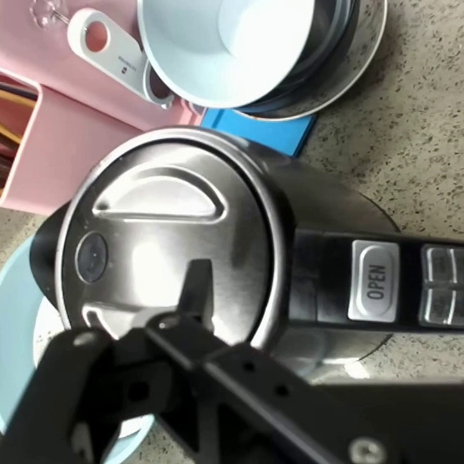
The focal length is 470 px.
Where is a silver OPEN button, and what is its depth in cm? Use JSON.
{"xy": [376, 281], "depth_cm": 16.9}
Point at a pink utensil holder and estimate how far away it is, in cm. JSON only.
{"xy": [58, 148], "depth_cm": 37.0}
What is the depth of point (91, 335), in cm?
10.7
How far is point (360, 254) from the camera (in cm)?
17.1
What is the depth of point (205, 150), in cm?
19.2
